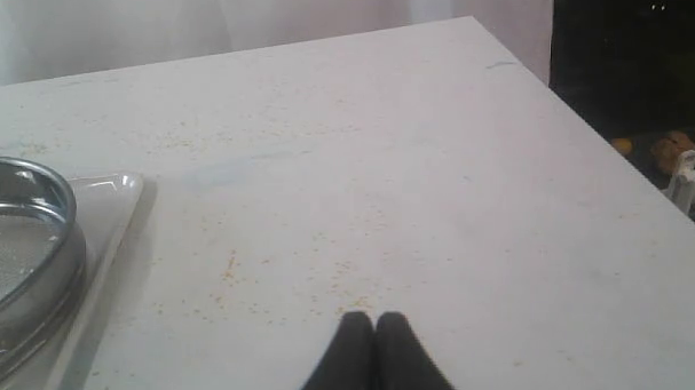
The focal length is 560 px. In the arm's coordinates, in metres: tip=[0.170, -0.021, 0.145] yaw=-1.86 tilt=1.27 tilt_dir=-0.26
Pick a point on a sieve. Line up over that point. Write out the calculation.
Sieve: at (40, 236)
Where the gripper would land: below the image
Offset right in the image ≈ -0.237 m
Offset up in the image ≈ 0.232 m
Image right, in the arm's axes = (cos(yaw), sin(yaw)) = (cos(-1.86), sin(-1.86)) = (-0.285, -0.958)
Image up, in the arm's axes = (-sin(yaw), cos(yaw)) = (0.958, -0.285)
Move = offset right · image right + offset up · image up = -0.237 · (-0.285, -0.958) + 0.232 · (0.958, -0.285) = (0.290, 0.161) m
Target = tip + move = (0.170, -0.021) + (0.290, 0.161) = (0.460, 0.140) m
Length of the move = √(0.290² + 0.161²) = 0.332 m
Lined up before the move (within 0.02 m)? 0.332 ≥ 0.02, so no
